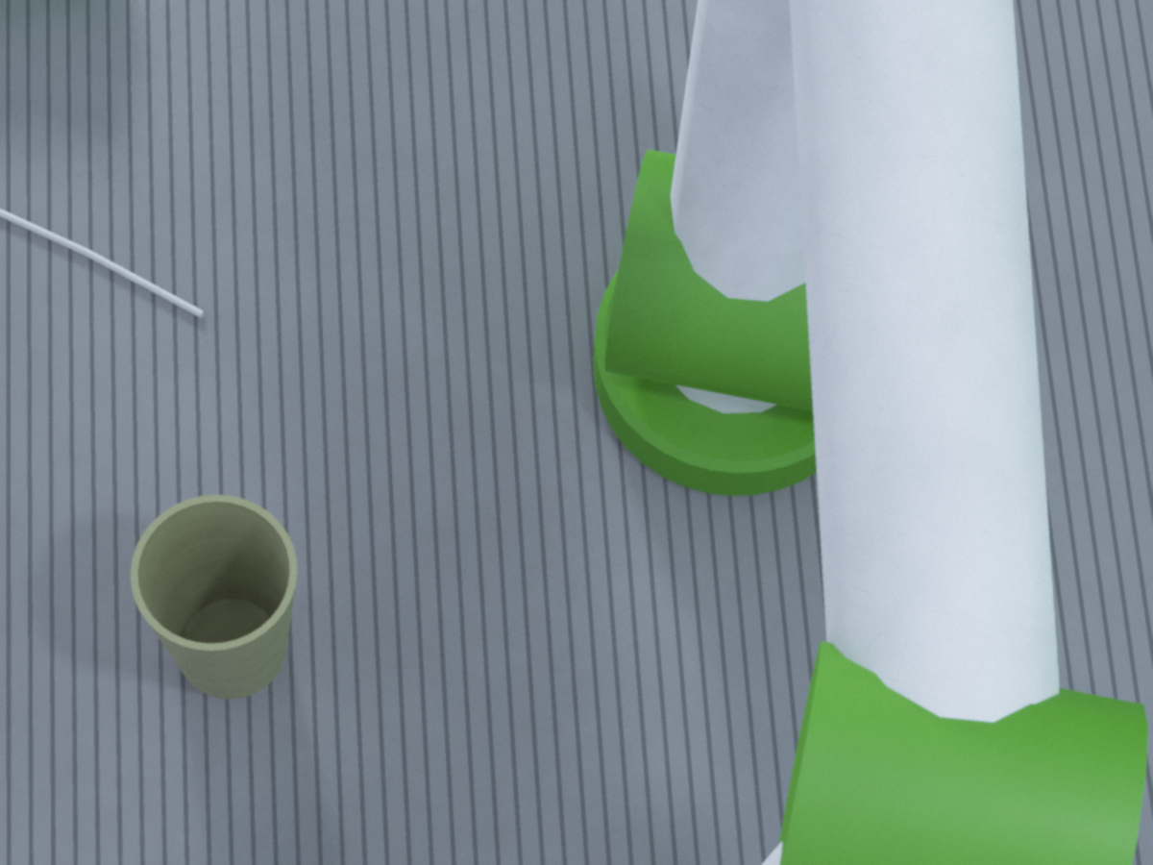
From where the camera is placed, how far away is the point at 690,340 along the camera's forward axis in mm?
1359

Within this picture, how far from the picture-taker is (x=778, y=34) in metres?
1.230

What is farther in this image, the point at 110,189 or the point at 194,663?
the point at 110,189

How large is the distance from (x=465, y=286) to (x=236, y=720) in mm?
229

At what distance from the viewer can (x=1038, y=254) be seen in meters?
1.504

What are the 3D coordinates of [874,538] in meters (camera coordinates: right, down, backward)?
(0.094, 0.033, -1.026)

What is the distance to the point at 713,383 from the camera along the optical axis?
138.1 cm

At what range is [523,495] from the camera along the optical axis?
1.452 meters

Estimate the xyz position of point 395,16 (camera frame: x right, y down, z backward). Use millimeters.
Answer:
(-86, -197, -1547)

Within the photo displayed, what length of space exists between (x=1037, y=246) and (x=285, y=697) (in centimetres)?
40.4

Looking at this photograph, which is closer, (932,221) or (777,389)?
(932,221)

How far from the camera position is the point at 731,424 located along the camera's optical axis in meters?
1.430

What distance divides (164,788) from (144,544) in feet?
0.394

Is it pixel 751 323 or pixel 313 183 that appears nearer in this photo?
pixel 751 323

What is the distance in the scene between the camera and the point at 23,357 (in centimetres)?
147.4

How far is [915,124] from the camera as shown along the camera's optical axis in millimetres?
1036
